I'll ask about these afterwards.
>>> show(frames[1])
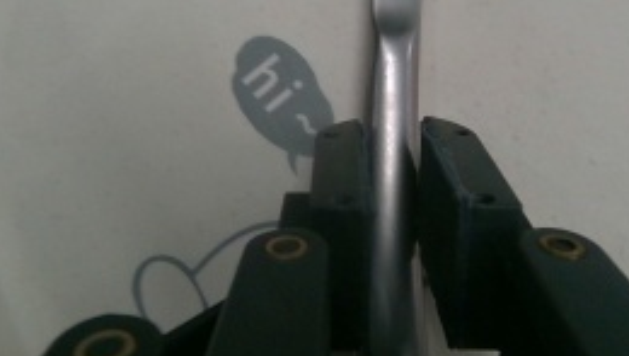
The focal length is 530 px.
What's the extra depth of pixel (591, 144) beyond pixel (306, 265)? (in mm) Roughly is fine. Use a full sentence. Pixel (591, 144) is more remote from the camera than pixel (306, 265) by 39mm.
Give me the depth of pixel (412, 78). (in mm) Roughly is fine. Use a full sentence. Relative to the camera, pixel (412, 78) sits at a depth of 110mm.
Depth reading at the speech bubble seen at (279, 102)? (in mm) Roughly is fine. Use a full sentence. The camera is separated from the speech bubble seen at (279, 102) by 119mm.
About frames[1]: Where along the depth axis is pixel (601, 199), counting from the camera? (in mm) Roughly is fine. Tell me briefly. Pixel (601, 199) is at a depth of 106mm.
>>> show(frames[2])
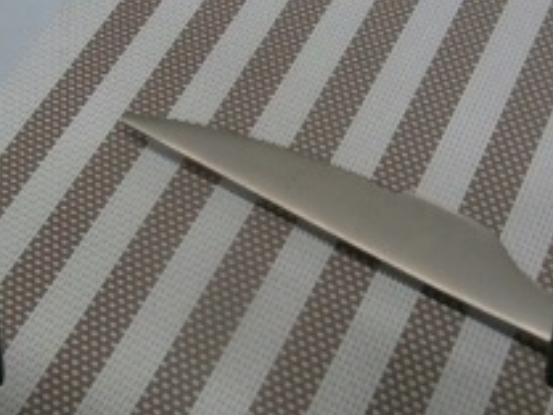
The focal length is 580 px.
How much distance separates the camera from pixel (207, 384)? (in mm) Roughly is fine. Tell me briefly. The photo places pixel (207, 384) at a depth of 126mm.
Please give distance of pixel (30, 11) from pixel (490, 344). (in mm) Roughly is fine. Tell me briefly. The distance from pixel (30, 11) to pixel (490, 344) is 157mm.
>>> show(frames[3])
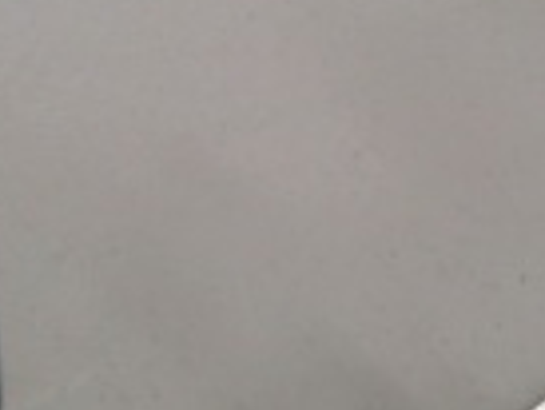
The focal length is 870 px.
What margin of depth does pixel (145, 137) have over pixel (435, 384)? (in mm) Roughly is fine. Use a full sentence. Taking pixel (435, 384) as the reference, pixel (145, 137) is farther away by 30mm.
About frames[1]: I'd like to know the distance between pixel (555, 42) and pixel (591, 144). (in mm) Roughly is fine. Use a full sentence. In the real scene, pixel (555, 42) and pixel (591, 144) are separated by 24mm, point to point.
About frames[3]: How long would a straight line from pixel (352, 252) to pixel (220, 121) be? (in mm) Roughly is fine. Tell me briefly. As the crow flies, pixel (352, 252) to pixel (220, 121) is 42mm.
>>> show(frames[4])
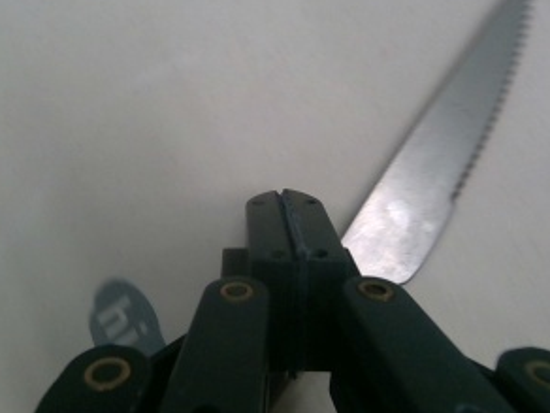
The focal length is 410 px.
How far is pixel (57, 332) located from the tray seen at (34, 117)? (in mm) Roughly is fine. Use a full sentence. A string stretched from pixel (57, 332) to the tray seen at (34, 117) would measure 65mm.
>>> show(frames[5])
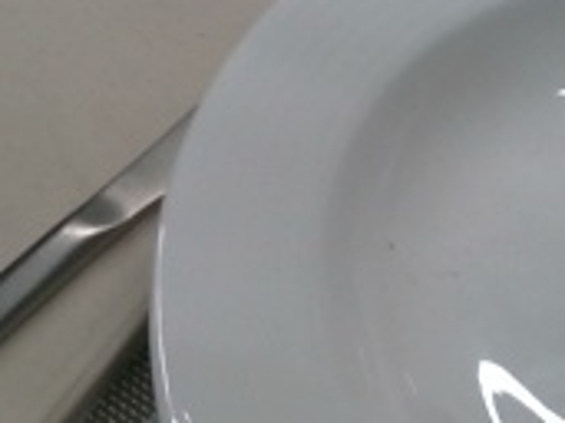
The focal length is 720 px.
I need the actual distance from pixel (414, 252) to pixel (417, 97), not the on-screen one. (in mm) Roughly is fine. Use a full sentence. In the real scene, pixel (414, 252) and pixel (417, 97) are separated by 33mm, point to point.
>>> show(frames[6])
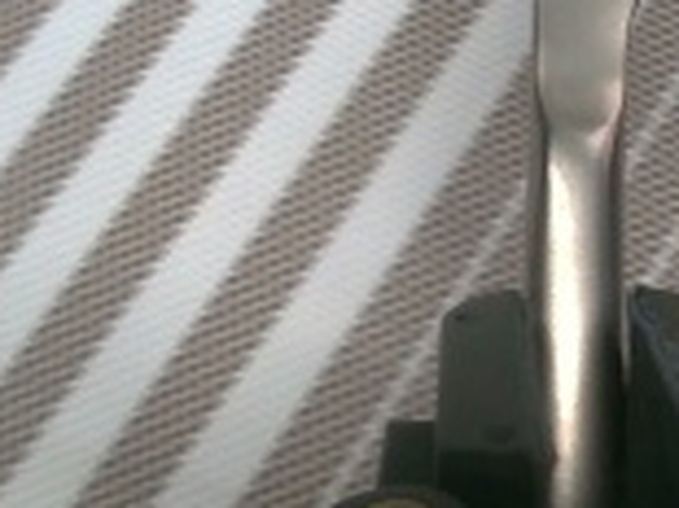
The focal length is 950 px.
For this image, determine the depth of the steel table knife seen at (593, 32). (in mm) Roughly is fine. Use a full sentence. Seen from the camera, the steel table knife seen at (593, 32) lies at a depth of 102mm.
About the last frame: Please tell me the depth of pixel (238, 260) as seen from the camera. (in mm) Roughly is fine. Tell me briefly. Pixel (238, 260) is at a depth of 162mm.
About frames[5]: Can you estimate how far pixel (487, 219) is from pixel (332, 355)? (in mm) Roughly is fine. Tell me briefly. Measured in 3D, the distance from pixel (332, 355) to pixel (487, 219) is 53mm.
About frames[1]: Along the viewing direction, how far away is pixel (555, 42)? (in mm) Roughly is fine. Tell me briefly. Pixel (555, 42) sits 112mm from the camera.
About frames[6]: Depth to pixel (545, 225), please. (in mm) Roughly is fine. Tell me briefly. The estimated depth of pixel (545, 225) from the camera is 97mm.
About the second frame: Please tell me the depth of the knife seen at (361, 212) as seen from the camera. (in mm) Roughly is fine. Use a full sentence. The estimated depth of the knife seen at (361, 212) from the camera is 145mm.
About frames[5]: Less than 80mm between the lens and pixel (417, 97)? No
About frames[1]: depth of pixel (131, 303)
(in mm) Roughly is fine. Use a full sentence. Seen from the camera, pixel (131, 303) lies at a depth of 116mm.
